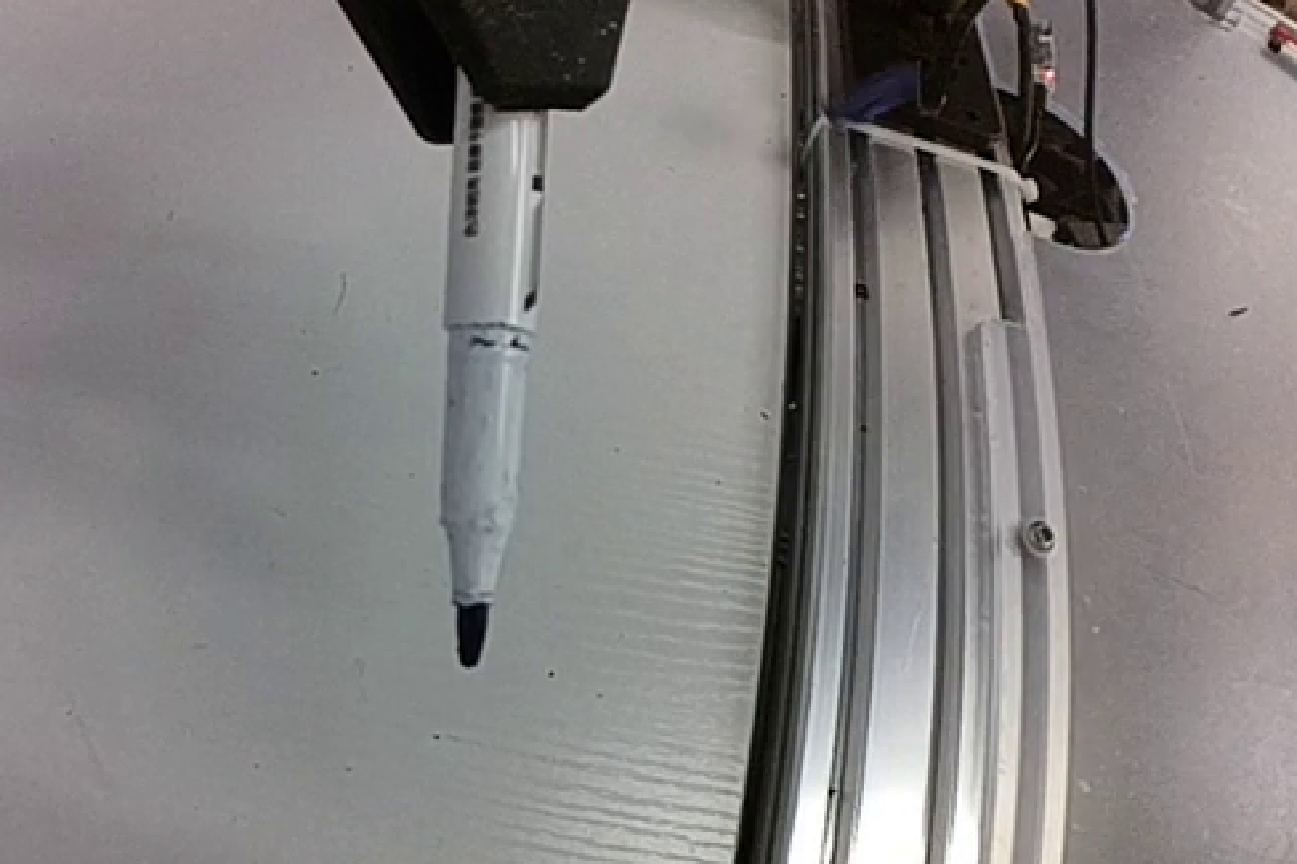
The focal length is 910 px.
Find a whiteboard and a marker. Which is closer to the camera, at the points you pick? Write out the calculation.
Whiteboard: at (86, 182), depth ≈ 30.2 cm
Marker: at (500, 144), depth ≈ 8.8 cm
Compare the depths: 8.8 < 30.2
Closer: marker
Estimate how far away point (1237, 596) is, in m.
0.256
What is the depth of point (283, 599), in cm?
24.6
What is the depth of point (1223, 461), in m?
0.278
